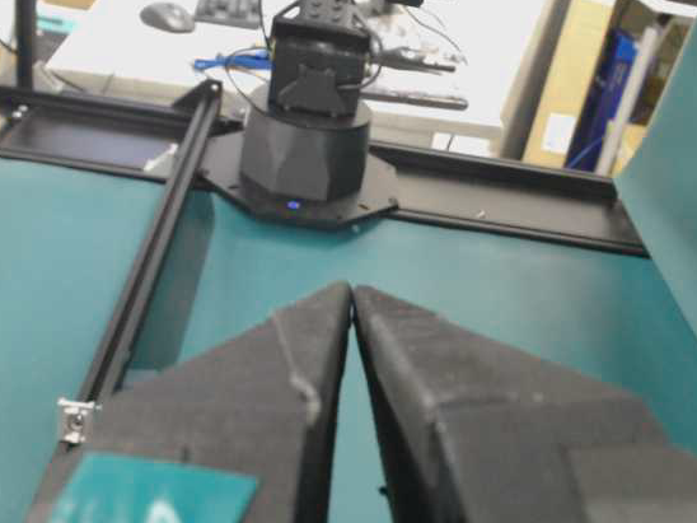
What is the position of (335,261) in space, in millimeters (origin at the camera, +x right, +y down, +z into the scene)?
(-12, 0, 744)

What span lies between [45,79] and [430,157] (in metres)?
0.471

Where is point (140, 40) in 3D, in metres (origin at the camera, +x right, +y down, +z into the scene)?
(-0.342, -0.365, 1.360)

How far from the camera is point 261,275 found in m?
0.702

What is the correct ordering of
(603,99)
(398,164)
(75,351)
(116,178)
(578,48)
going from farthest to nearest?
(603,99)
(578,48)
(398,164)
(116,178)
(75,351)

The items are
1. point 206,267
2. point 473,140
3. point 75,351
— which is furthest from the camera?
point 473,140

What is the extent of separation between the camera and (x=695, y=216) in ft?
2.699

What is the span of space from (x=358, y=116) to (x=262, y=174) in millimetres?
110

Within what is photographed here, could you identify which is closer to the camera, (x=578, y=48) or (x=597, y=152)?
(x=578, y=48)

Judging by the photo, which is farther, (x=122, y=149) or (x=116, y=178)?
(x=122, y=149)

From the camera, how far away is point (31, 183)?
30.11 inches

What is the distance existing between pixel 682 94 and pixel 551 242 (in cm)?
22.6

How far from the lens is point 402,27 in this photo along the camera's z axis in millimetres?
1609

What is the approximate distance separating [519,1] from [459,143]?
1408mm

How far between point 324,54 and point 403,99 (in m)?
0.609

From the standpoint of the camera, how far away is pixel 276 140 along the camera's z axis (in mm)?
781

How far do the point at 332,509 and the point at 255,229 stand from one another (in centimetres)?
33.6

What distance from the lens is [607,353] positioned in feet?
2.269

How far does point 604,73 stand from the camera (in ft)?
10.345

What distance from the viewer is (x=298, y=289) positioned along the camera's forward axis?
0.694m

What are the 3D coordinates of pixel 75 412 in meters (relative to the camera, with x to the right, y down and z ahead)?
(-0.147, 0.081, 0.440)

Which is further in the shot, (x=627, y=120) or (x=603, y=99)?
(x=603, y=99)

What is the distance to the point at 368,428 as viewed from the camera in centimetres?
56.0
